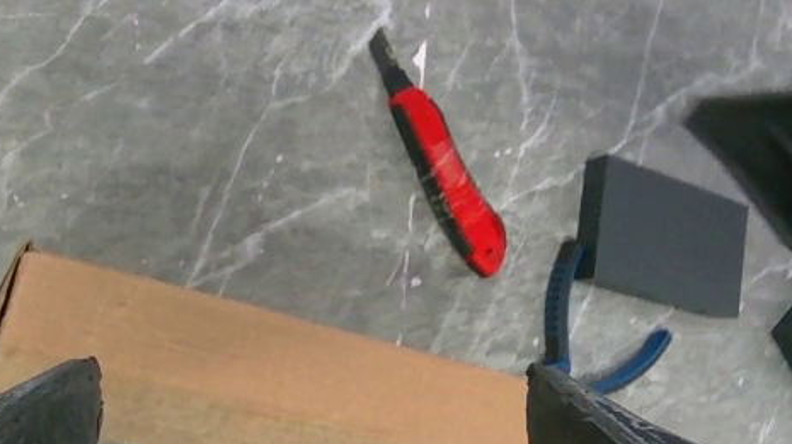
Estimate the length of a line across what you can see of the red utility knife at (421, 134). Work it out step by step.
Physical span ≈ 18.4 cm
Edge pixels: (370, 42), (496, 269)
Apparent span = √((496 - 370)² + (269 - 42)²) = 260 px
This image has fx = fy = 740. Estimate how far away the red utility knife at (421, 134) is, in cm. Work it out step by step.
Depth = focal length × physical span / apparent span = 740 × 18.4 / 260 = 52.4 cm
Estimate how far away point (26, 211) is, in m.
0.423
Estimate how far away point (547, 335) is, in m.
0.557
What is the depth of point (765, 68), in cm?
68.3
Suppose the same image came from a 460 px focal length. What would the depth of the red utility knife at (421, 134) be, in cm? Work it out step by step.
Depth = focal length × physical span / apparent span = 460 × 18.4 / 260 = 32.6 cm
